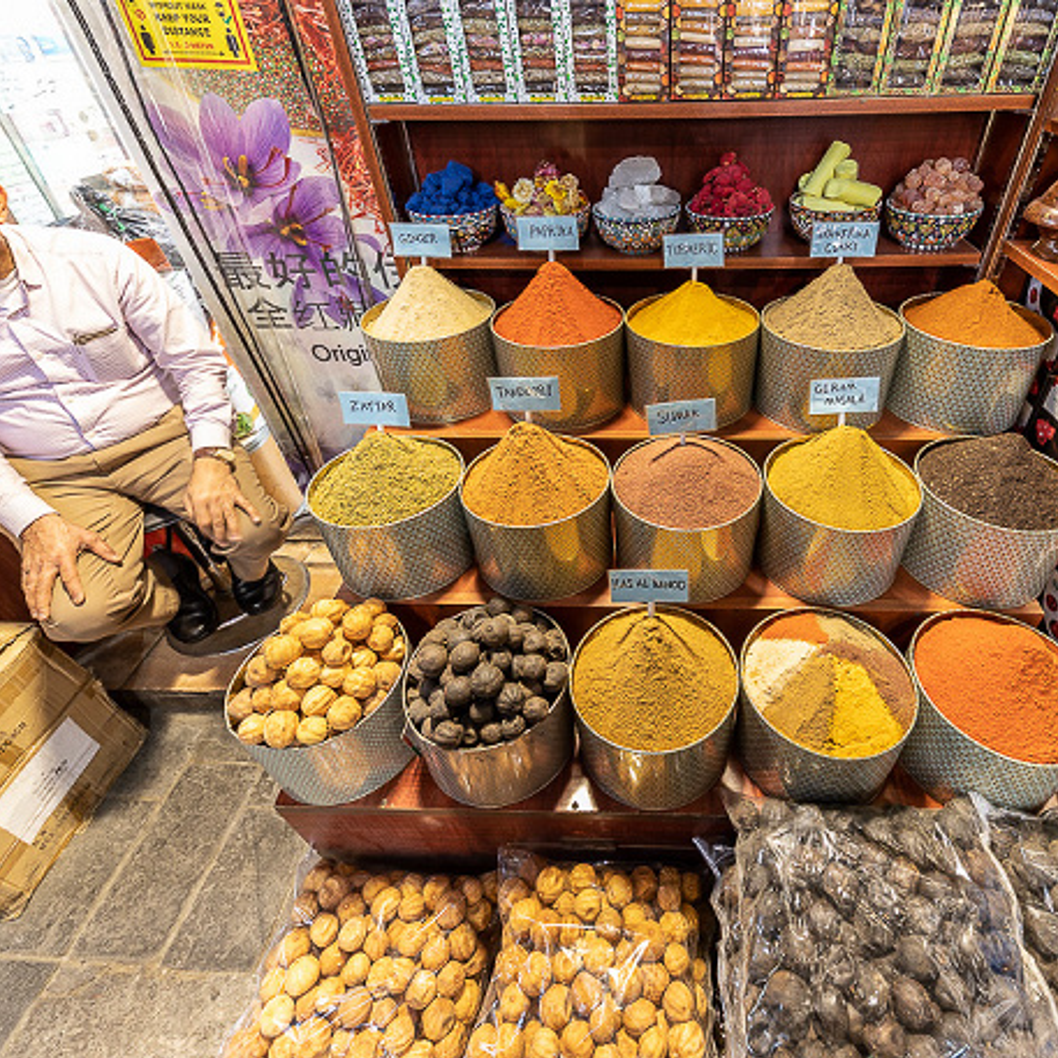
Need the farther of the round metal container located at (656, 765) and the shirt sleeve located at (177, 348) from the camera. Answer: the shirt sleeve
Estimate the distance that separates the shirt sleeve located at (177, 348) and the beige trousers located at (121, 526). Answer: about 348 millimetres
Which is farther out, the beige trousers located at (121, 526) or the point at (943, 728)? Answer: the beige trousers located at (121, 526)
Report the depth value at the pile of ground spice located at (1008, 691). Answer: about 987 millimetres
